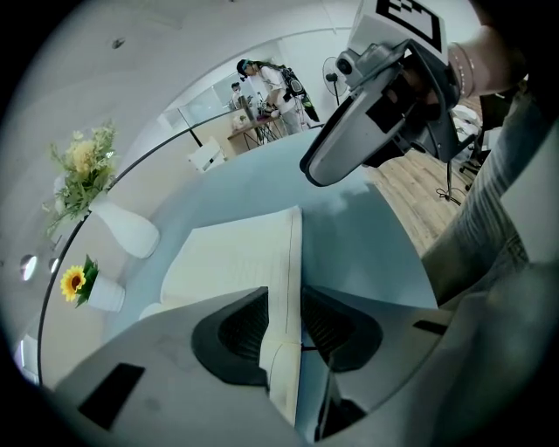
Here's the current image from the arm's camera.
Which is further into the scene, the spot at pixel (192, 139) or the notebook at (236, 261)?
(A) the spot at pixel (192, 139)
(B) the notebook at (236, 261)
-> (A)
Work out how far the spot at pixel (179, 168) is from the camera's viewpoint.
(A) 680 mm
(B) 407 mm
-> (A)
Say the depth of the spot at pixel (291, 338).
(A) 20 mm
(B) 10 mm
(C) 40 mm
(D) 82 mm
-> (D)
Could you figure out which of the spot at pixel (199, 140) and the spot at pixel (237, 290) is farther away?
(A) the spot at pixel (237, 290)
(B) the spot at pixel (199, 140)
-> (B)
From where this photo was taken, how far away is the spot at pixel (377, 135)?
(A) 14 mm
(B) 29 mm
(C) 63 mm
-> (C)
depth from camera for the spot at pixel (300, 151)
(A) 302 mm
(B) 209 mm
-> (A)
